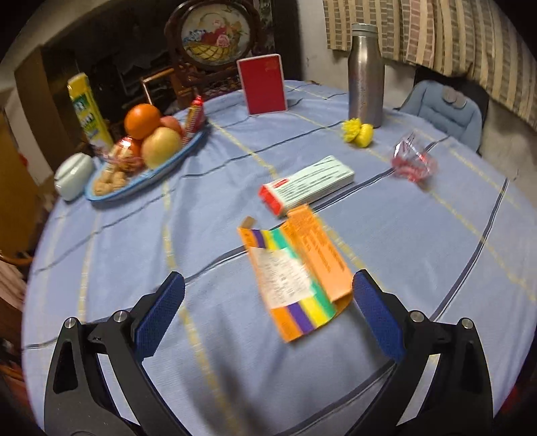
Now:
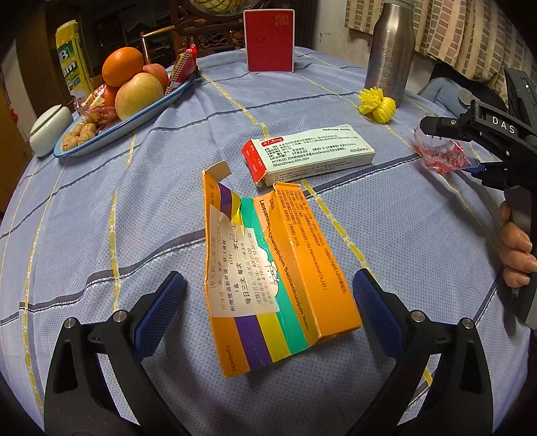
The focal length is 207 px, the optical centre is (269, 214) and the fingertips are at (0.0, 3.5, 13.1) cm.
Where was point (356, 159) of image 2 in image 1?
[342, 182]
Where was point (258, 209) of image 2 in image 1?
[284, 233]
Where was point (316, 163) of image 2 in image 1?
[314, 193]
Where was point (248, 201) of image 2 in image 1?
[276, 231]
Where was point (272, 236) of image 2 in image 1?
[297, 247]
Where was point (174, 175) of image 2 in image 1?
[210, 212]
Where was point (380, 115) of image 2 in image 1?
[360, 141]
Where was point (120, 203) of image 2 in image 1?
[172, 235]
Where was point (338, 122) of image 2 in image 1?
[327, 154]
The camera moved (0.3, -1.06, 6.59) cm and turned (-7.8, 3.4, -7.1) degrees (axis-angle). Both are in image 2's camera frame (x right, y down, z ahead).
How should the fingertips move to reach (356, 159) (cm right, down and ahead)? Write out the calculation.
Match in image 1: (342, 182)
Lens distortion: too large to triangulate
Estimated depth ≈ 16.1 cm
Right of the camera ≈ 7.5 cm
Down from the camera ≈ -4.7 cm
From the fingertips = (right, down, depth) - fingertips = (7.5, -4.7, 16.1) - (0.0, 3.5, 13.1) = (7.5, -8.2, 3.0) cm
Between the fingers? no
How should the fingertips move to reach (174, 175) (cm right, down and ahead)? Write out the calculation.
Match in image 1: (210, 212)
Lens distortion: too large to triangulate
Estimated depth ≈ 16.5 cm
Right of the camera ≈ -8.2 cm
Down from the camera ≈ -3.4 cm
From the fingertips = (right, down, depth) - fingertips = (-8.2, -3.4, 16.5) - (0.0, 3.5, 13.1) = (-8.2, -6.9, 3.4) cm
Between the fingers? no
